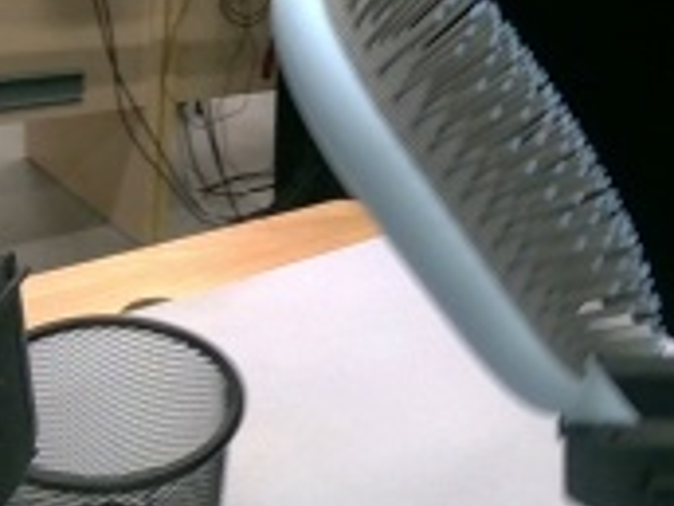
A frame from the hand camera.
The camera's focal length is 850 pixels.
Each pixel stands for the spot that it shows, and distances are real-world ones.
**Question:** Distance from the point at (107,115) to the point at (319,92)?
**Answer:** Approximately 172.2 centimeters.

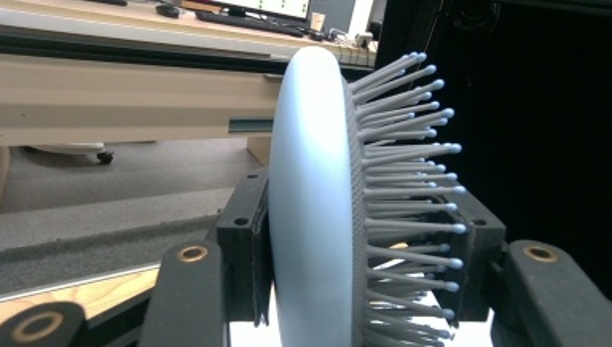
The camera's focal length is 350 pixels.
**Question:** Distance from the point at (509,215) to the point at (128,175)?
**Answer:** Approximately 159.6 centimeters.

